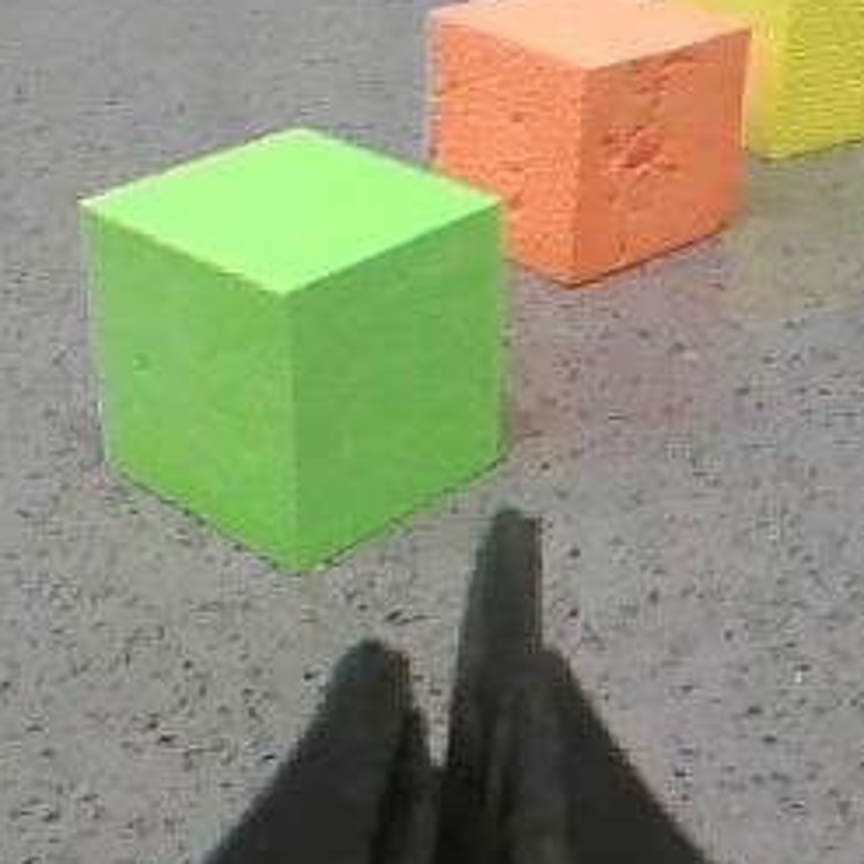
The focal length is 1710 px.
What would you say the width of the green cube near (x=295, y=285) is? Best guess: 0.082 metres.
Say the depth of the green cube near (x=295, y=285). 0.306 metres from the camera.
